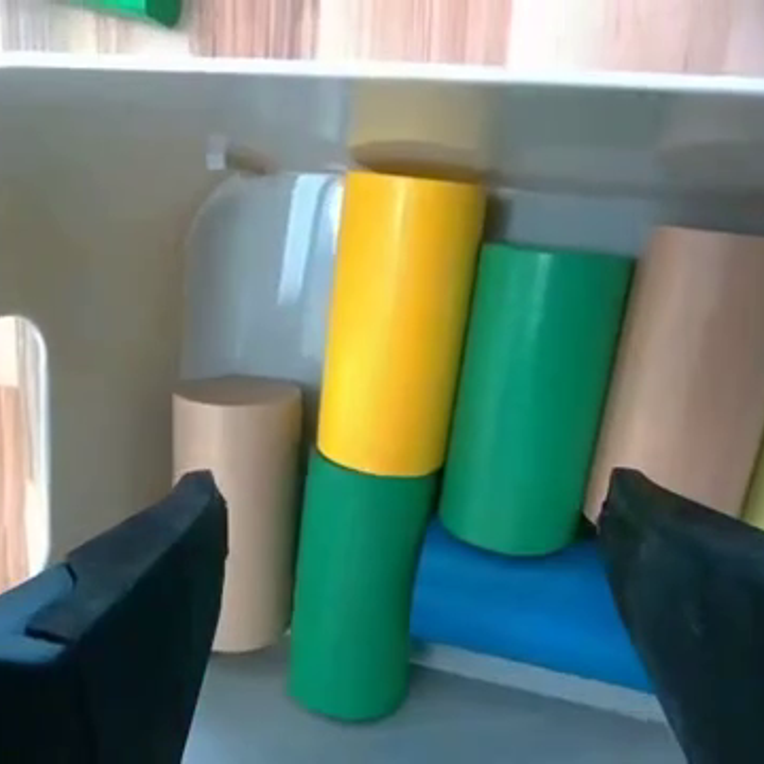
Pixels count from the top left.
**Suppose the camera were aimed squarely at the smooth green cylinder at (550, 293). Which way, left or right, should it pan to center the yellow block at (410, 232)? Return JSON.**
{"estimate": "left"}

**If you reflected this image in a mirror held along its side edge, would the reflection show the smooth green cylinder at (550, 293) to the right or left of the yellow block at (410, 232)? Return JSON.**
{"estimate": "left"}

